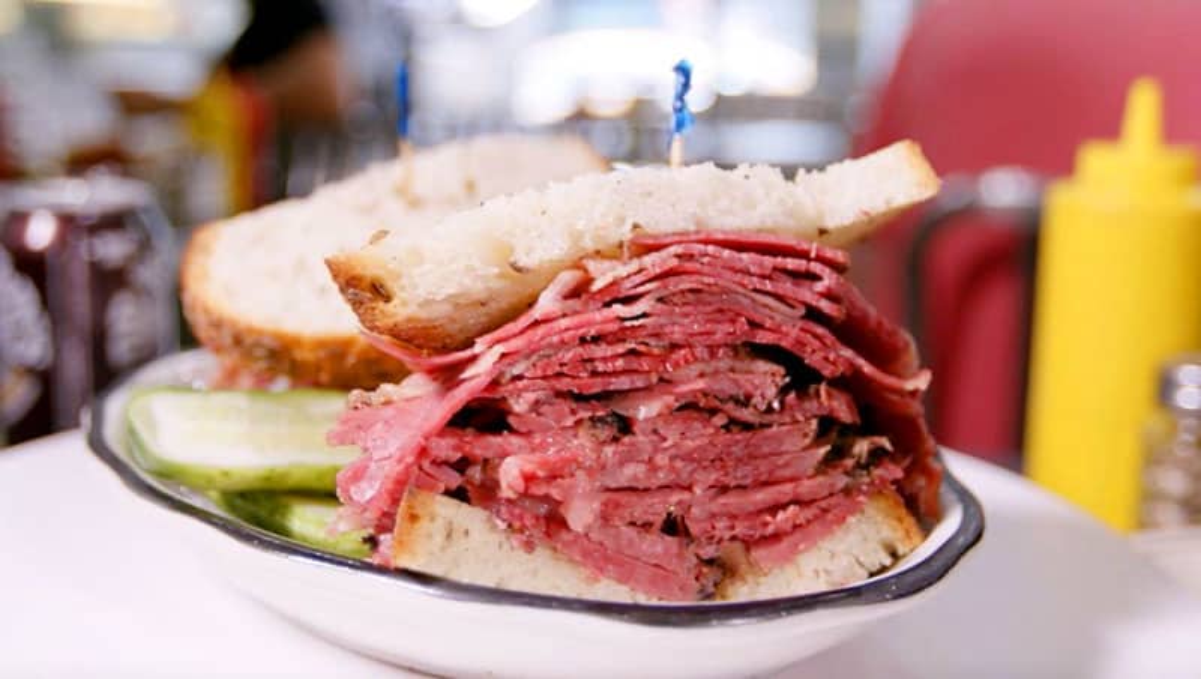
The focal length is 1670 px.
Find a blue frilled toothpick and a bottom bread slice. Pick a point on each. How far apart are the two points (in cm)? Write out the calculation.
Blue frilled toothpick: pixel (680, 113), depth ≈ 38.6 cm
Bottom bread slice: pixel (554, 574), depth ≈ 34.8 cm
Offset across the image ≈ 10.5 cm
Depth offset = 38.6 - 34.8 = 3.8 cm
Distance = √(offset across the image² + depth offset²) = √(10.5² + 3.8²) = 11.2 cm
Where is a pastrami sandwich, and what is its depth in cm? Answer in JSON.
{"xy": [643, 386], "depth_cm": 34.7}
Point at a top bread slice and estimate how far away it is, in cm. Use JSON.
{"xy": [601, 223], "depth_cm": 35.0}
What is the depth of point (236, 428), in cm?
42.5
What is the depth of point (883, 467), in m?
0.376
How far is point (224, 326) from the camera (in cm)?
48.8
